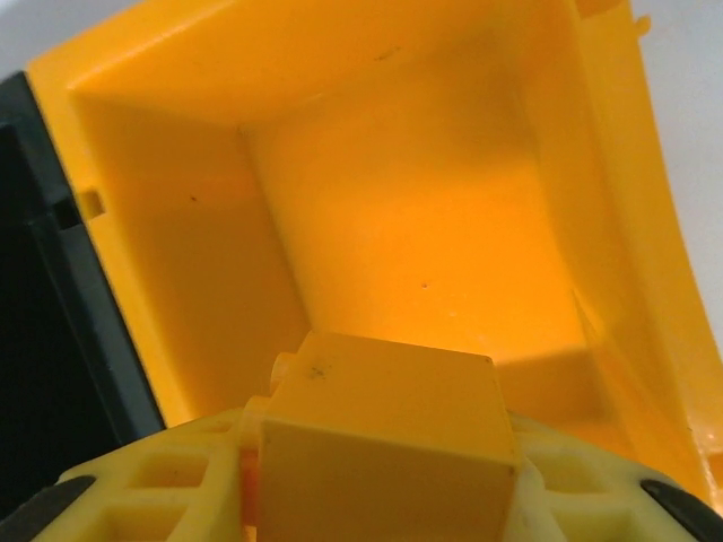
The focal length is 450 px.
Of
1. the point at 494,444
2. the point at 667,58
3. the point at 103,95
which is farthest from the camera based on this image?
the point at 667,58

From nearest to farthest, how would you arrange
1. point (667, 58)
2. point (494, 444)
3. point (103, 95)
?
point (494, 444)
point (103, 95)
point (667, 58)

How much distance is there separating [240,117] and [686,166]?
0.145 metres

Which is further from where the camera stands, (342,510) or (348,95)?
(348,95)

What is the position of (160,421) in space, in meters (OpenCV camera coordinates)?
(-0.051, 0.039, 0.113)

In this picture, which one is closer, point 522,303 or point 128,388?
point 128,388

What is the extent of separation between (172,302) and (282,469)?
0.061 metres

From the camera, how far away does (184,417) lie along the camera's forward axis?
0.356 ft

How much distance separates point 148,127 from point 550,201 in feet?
0.398

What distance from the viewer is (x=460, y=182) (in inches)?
5.99

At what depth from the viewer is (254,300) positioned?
144mm

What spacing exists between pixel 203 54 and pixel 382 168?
72 mm

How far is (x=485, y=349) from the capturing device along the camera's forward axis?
0.531 ft

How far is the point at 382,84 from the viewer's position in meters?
0.150

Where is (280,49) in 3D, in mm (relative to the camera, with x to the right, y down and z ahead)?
(-20, -56, 112)

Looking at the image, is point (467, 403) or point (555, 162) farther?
point (555, 162)

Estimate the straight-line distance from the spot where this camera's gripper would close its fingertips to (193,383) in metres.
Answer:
0.046

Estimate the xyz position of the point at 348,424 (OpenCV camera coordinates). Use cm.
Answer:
(-0.2, 2.2, 6.3)

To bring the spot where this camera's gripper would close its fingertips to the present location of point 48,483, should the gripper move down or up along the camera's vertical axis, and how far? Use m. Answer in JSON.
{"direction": "down", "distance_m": 0.056}

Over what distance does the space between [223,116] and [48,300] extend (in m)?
0.134

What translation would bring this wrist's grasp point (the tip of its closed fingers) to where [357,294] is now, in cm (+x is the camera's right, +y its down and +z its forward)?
(-0.2, -2.5, 7.6)

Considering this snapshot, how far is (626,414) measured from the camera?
0.138 metres

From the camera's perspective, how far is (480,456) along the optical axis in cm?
6.0

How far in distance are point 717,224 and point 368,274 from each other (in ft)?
0.378

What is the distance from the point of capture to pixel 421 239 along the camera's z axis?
0.525 ft

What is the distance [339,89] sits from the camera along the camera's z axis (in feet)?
0.499

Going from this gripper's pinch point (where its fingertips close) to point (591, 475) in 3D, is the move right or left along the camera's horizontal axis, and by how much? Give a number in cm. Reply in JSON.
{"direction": "right", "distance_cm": 3.3}
